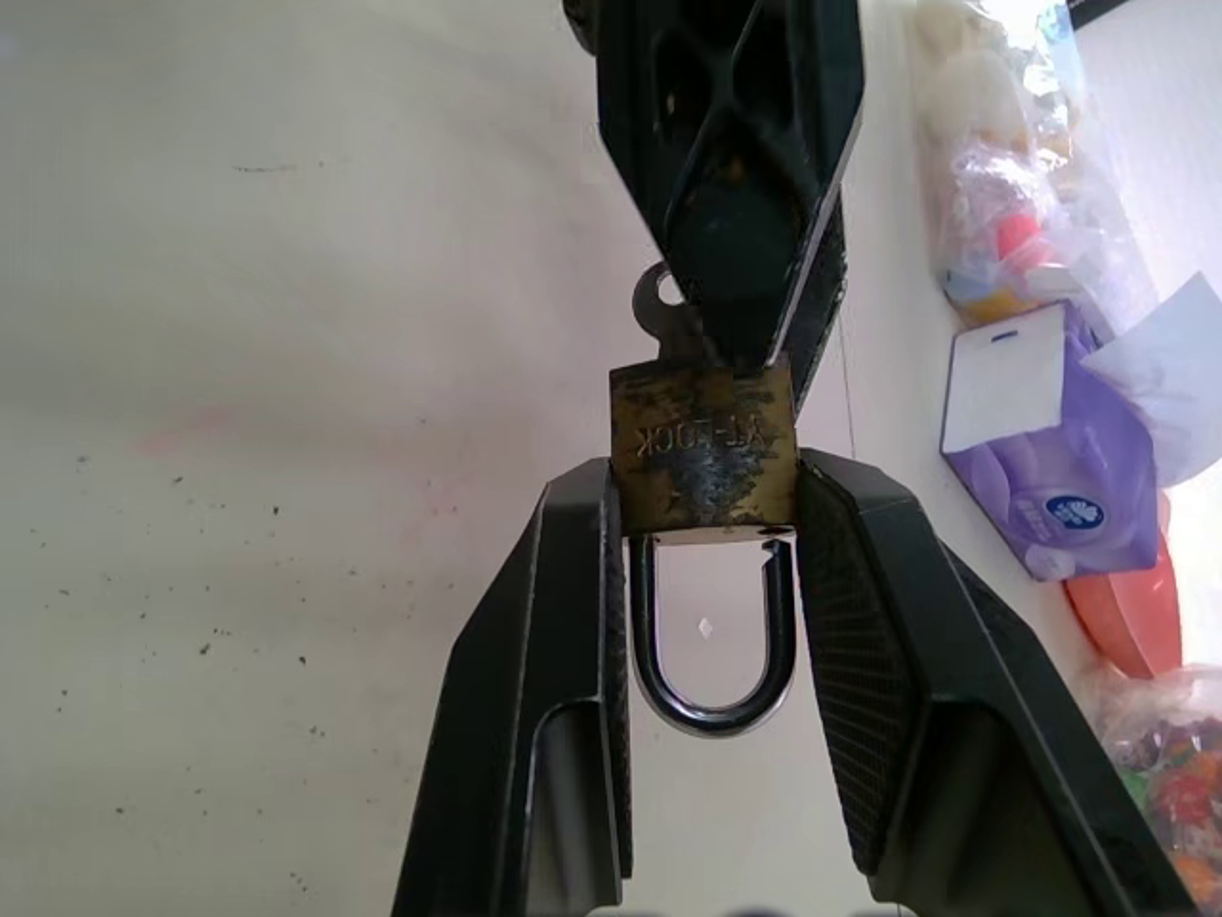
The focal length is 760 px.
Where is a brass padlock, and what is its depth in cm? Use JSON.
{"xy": [701, 434], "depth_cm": 9.4}
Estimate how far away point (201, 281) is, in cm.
15.0
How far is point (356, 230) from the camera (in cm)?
17.7
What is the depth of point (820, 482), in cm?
8.5
